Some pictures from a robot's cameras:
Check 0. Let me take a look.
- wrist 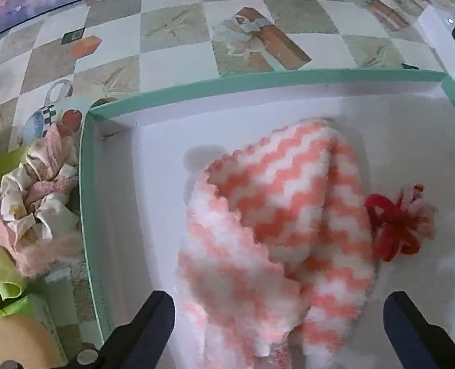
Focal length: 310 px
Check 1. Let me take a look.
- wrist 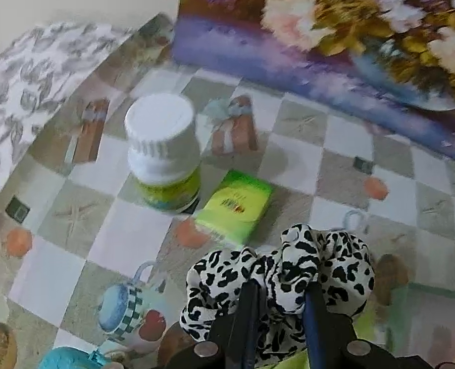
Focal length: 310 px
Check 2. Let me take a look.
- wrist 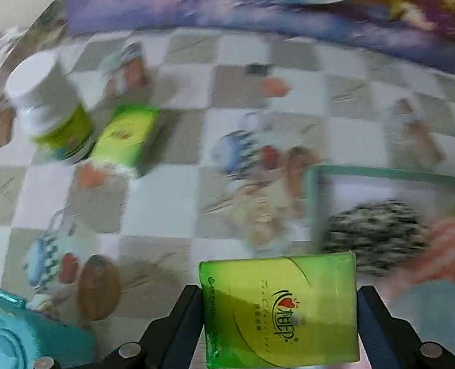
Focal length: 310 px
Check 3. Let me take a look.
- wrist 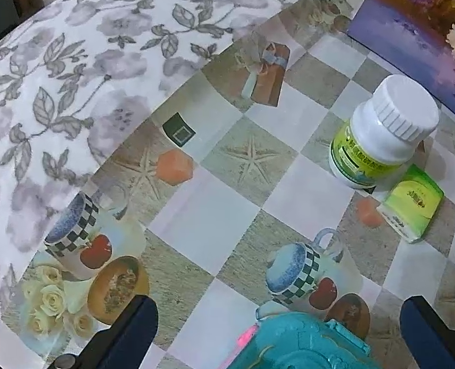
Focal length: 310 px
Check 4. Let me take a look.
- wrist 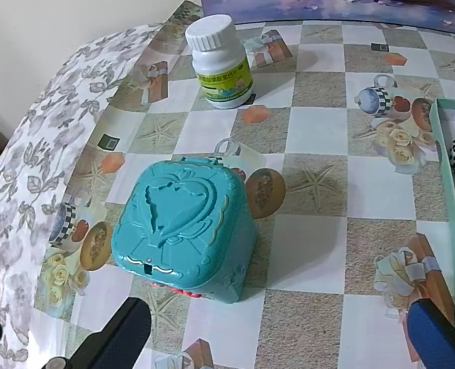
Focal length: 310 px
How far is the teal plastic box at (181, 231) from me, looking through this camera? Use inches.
6.9 inches
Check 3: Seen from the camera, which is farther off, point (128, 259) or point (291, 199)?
point (291, 199)
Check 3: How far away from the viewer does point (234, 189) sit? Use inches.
9.7 inches
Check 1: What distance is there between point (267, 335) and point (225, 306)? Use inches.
0.8 inches
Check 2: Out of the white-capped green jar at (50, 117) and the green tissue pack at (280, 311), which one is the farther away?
the white-capped green jar
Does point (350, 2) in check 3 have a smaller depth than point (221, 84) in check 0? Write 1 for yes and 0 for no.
0
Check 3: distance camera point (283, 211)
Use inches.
9.6 inches
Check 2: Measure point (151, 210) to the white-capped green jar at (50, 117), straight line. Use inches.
4.6 inches
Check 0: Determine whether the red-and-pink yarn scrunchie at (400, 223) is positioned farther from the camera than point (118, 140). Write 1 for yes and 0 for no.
0
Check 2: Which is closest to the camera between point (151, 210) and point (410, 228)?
point (410, 228)
